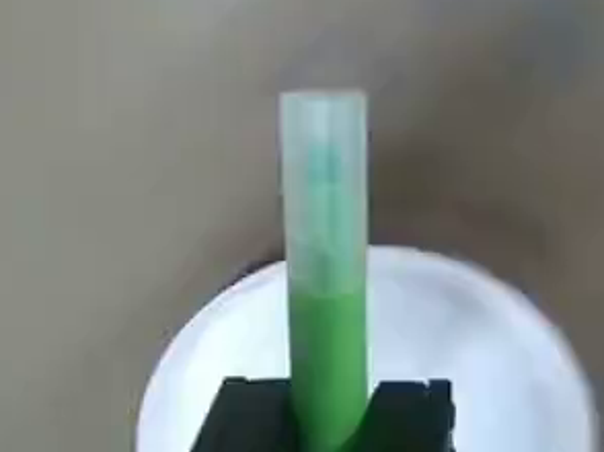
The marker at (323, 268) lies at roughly 12.6 cm from the camera.
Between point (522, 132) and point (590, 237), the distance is 5.2 cm.
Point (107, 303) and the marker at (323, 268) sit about 22.6 cm from each other.
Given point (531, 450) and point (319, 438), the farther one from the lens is point (531, 450).
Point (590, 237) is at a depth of 31.1 cm.
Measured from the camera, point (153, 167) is 31.7 cm away.
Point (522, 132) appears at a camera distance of 30.1 cm.
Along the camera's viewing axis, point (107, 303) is 33.5 cm out.
